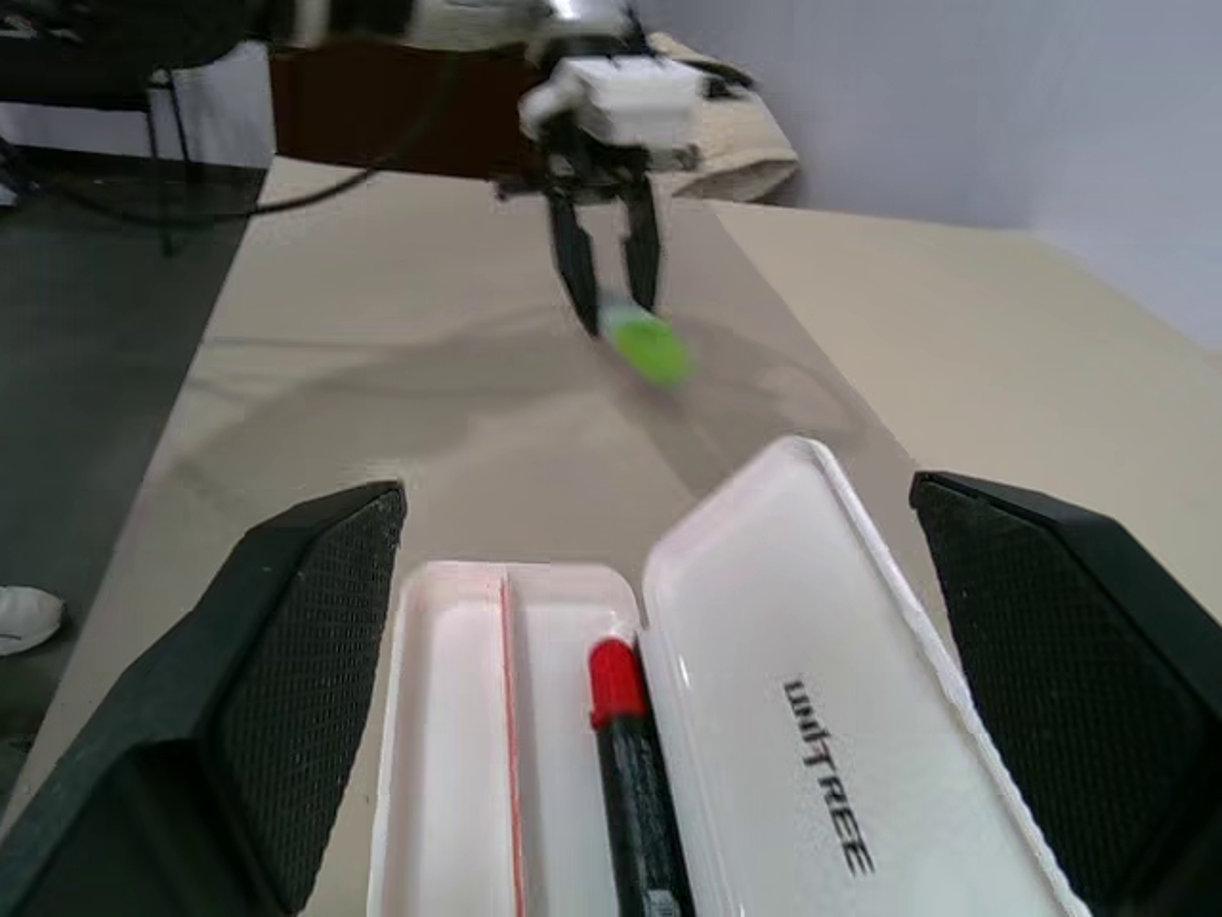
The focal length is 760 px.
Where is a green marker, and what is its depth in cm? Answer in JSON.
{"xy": [642, 339], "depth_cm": 38.0}
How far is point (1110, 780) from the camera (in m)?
0.07
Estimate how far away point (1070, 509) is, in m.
0.08
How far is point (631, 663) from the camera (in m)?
0.27
